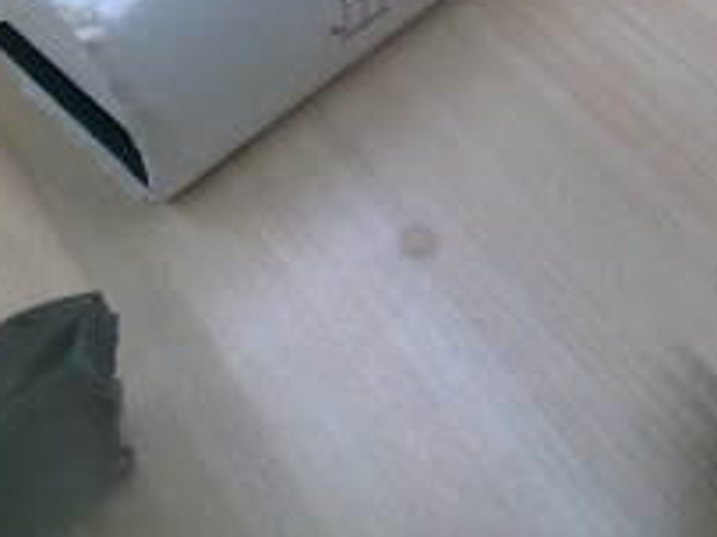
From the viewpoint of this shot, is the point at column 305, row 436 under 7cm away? No.
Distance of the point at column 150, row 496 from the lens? 9.8cm.
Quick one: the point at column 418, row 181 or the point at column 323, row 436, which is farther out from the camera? The point at column 418, row 181.
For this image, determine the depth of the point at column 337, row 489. 9.8cm.
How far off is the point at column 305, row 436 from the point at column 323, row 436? 0.2cm.
